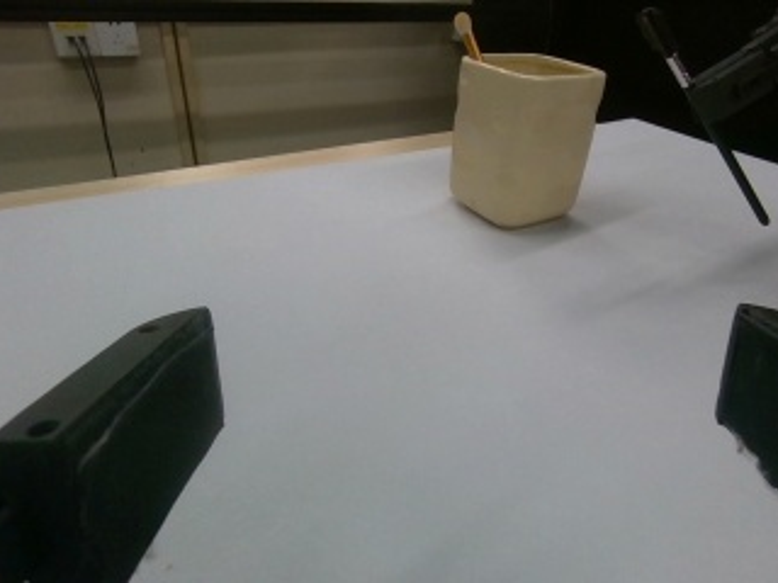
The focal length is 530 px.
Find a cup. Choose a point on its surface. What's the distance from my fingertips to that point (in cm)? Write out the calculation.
Where the fingertips would meet: at (461, 327), depth: about 11.4 cm
Cup: at (523, 139), depth: about 35.3 cm
Ahead = object depth - fingertip depth = 35.3 - 11.4 = 23.9 cm
Right of the fingertips: about 6.2 cm
Down from the fingertips: about -11.0 cm
Total distance = sqrt(ahead^2 + right^2 + down^2) = sqrt(23.9^2 + 6.2^2 + (-11.0)^2) = 27.0 cm
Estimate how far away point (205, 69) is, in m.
1.397
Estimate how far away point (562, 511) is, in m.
0.198
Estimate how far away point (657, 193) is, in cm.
48.1
